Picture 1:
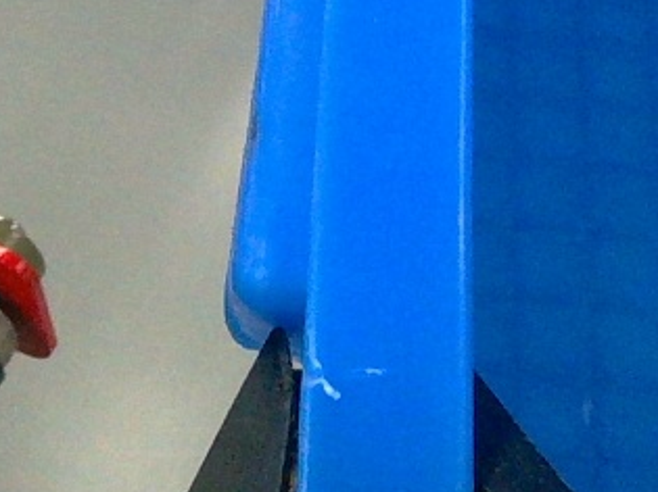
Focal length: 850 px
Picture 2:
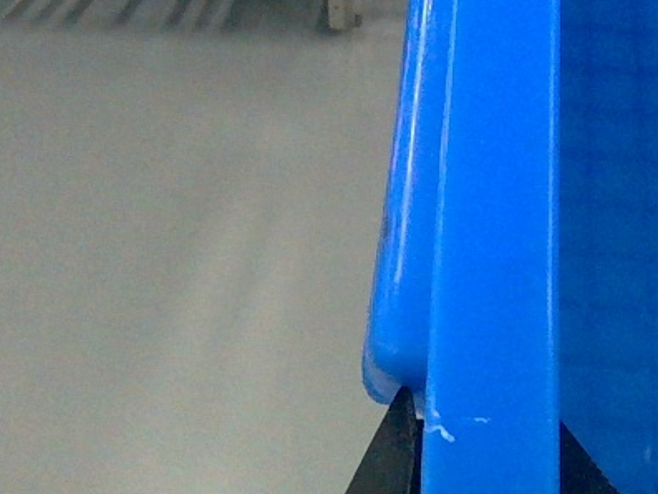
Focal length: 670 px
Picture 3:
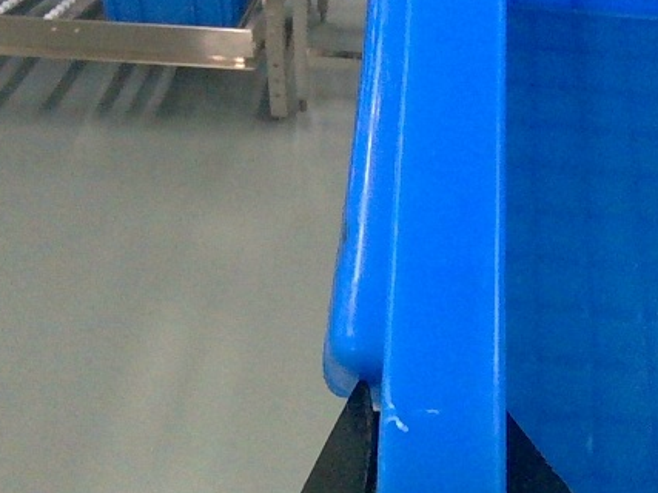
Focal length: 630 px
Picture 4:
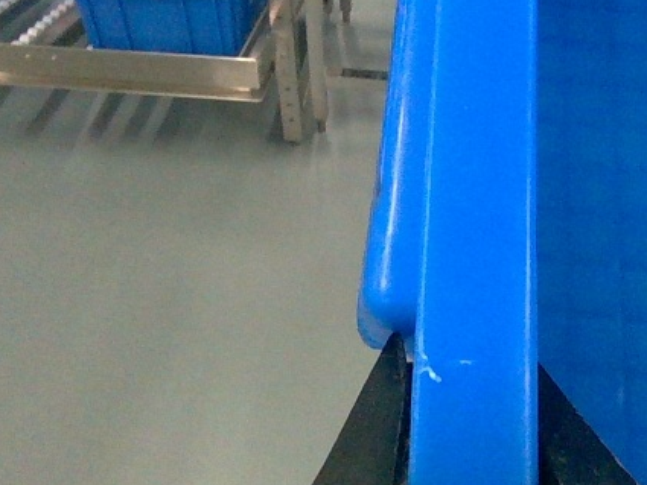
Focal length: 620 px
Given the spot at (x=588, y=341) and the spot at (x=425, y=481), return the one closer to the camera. The spot at (x=425, y=481).
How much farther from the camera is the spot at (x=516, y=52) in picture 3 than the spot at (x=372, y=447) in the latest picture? 20.3 cm.
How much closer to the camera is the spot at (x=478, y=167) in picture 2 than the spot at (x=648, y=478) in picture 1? 15.7 cm.
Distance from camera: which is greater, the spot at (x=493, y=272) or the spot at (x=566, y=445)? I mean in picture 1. The spot at (x=493, y=272).
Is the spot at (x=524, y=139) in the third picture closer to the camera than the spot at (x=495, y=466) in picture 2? No.
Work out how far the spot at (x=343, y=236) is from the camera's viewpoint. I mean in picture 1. 7.7 cm.
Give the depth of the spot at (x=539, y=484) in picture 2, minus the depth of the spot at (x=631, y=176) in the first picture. -19.1 cm.
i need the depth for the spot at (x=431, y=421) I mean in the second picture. 7.2 cm.
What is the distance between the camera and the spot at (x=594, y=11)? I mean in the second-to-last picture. 25.4 cm.
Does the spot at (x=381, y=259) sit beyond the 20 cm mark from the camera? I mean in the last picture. No.
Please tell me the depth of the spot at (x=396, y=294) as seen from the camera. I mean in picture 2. 8.4 cm.
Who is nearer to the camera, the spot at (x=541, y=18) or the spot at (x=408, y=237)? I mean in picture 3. The spot at (x=408, y=237).
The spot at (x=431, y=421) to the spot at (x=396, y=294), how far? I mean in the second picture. 1.8 cm.
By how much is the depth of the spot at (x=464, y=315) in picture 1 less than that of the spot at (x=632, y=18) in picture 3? 18.6 cm.
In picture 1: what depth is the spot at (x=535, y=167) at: 26.0 cm.
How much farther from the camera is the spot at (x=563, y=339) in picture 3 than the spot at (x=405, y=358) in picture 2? 15.4 cm.
